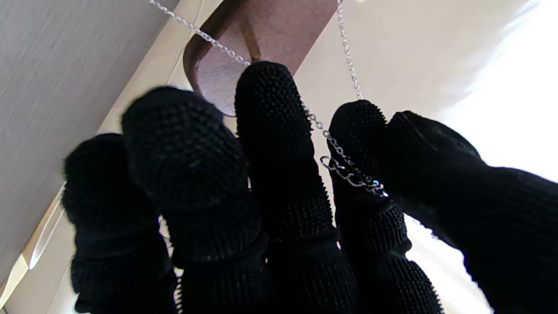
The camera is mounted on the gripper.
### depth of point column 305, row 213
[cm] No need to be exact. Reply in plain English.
Looking through the camera, point column 305, row 213 is about 9 centimetres away.

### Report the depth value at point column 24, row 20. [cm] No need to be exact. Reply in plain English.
The distance from the camera to point column 24, row 20 is 23 centimetres.

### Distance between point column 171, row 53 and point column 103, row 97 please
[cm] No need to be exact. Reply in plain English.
Going straight from point column 171, row 53 to point column 103, row 97 covers 8 centimetres.

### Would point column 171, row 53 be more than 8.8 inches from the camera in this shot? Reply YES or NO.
YES

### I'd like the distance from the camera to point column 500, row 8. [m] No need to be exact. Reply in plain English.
In this image, the depth of point column 500, row 8 is roughly 0.26 metres.

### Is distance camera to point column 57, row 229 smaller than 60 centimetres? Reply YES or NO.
YES

